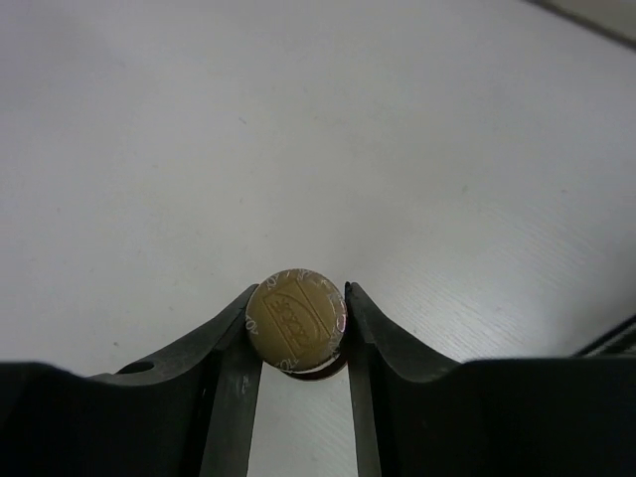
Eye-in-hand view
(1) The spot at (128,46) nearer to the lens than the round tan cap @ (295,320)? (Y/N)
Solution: N
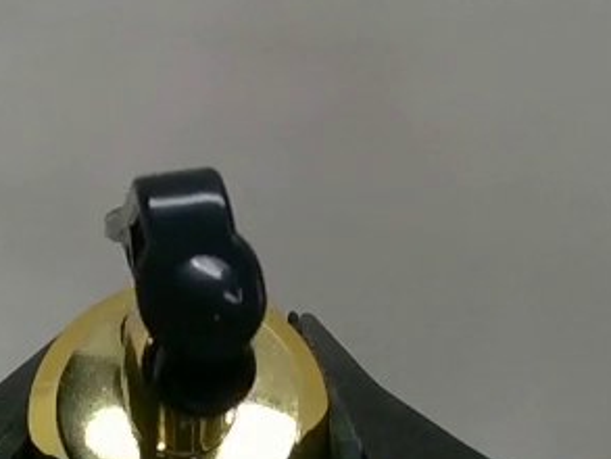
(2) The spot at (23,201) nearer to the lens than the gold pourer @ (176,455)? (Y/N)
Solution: N
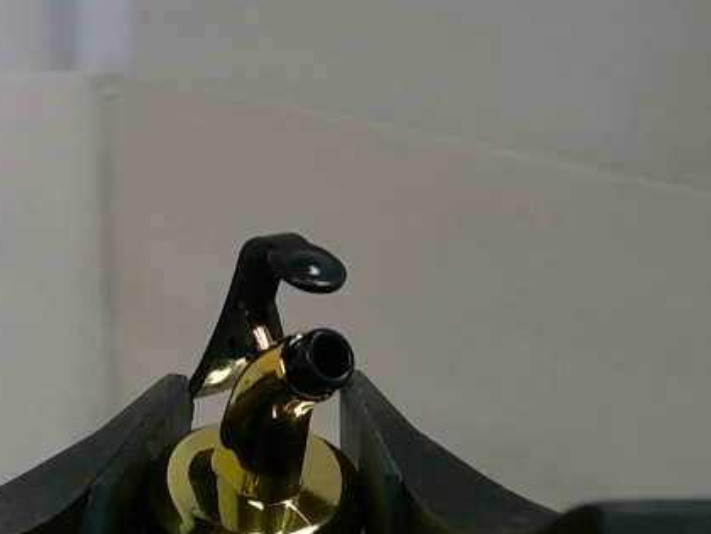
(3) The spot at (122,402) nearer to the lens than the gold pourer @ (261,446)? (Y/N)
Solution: N
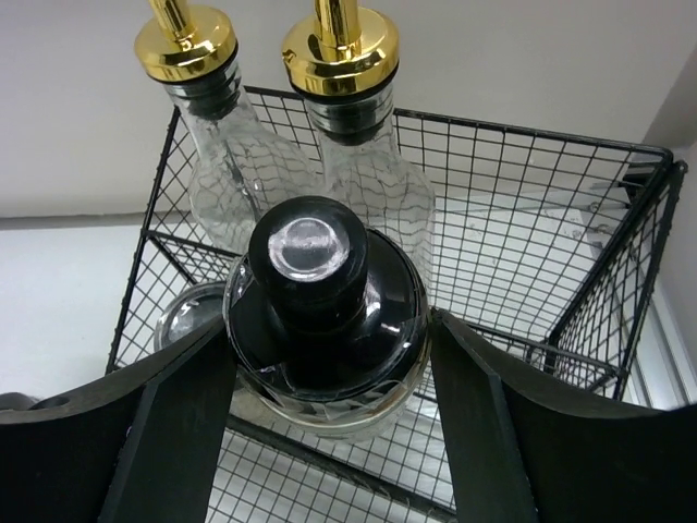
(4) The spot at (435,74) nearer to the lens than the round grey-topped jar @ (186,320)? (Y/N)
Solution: N
